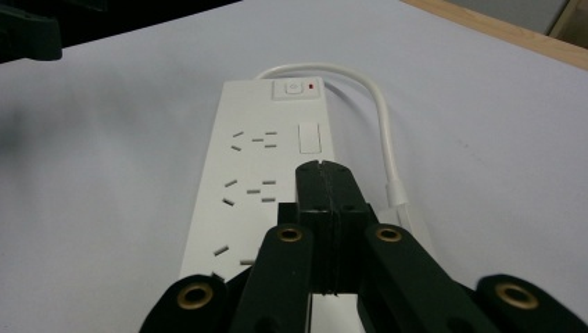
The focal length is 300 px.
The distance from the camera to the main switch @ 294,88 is 9 in.
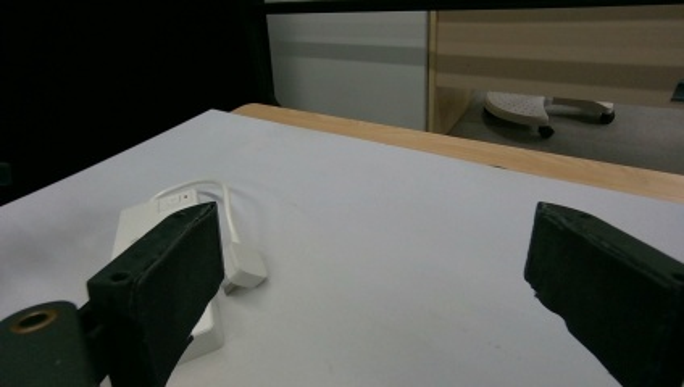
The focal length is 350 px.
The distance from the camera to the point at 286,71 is 71 in.
